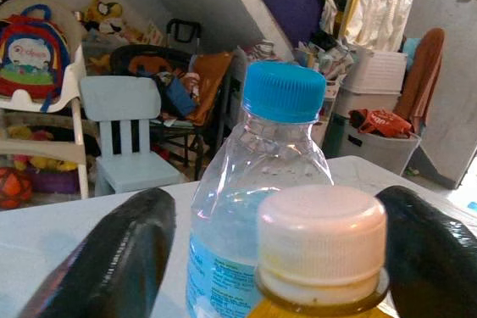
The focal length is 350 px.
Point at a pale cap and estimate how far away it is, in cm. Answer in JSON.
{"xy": [321, 233], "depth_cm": 6.9}
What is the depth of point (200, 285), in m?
0.161
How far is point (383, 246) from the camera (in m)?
0.076
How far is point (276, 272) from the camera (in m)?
0.072
